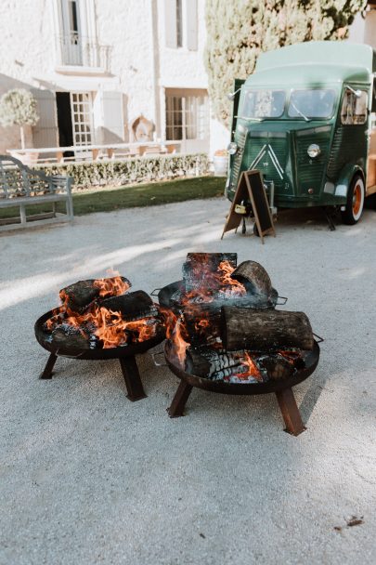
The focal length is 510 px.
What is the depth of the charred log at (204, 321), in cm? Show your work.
Edges: (201, 303), (201, 344)
True size ≈ 27.2 cm
Size in pixels = 344 − 303 = 41 px
Distance = focal length × true size / size in pixels = 510 × 27.2 / 41 = 338.3 cm
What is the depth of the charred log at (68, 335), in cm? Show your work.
Edges: (51, 336), (89, 339)
True size ≈ 25.7 cm
Size in pixels = √((89 − 51)² + (339 − 336)²) = 38 px
Distance = focal length × true size / size in pixels = 510 × 25.7 / 38 = 344.9 cm
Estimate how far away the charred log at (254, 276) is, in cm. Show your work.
Edges: (236, 267), (270, 294)
True size ≈ 34.7 cm
Size in pixels = √((270 − 236)² + (294 − 267)²) = 43 px
Distance = focal length × true size / size in pixels = 510 × 34.7 / 43 = 411.6 cm
